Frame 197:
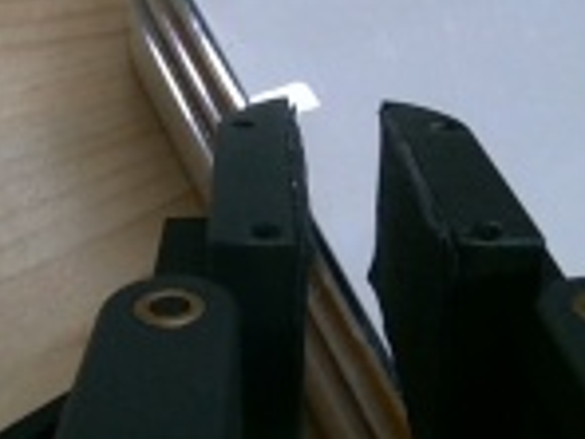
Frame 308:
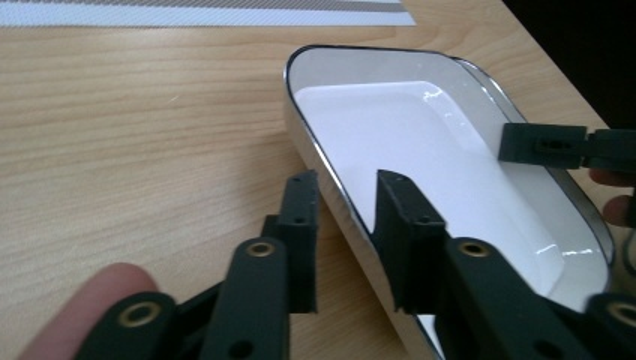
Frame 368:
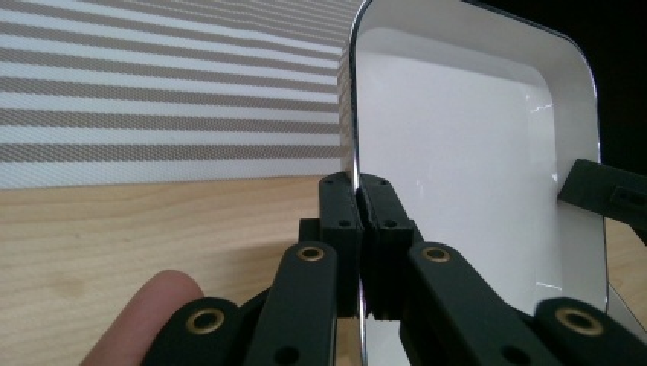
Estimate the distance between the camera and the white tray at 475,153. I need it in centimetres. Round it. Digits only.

16

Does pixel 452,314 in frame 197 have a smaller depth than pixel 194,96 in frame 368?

yep

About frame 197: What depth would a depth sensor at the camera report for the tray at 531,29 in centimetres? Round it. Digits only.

19

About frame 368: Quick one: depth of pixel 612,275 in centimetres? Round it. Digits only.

32

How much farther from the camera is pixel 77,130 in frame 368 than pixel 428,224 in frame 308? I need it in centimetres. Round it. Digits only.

10

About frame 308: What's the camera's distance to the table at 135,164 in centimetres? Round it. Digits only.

13

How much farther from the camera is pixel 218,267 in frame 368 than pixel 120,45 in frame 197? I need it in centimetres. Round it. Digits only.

3

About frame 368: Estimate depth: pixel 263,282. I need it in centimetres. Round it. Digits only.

18

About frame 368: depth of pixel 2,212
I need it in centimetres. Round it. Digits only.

14

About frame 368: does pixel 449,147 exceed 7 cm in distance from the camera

yep

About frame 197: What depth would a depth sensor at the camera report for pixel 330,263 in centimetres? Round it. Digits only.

10

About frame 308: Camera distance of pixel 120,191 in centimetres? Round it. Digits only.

13

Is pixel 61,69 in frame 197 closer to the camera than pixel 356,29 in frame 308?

yep

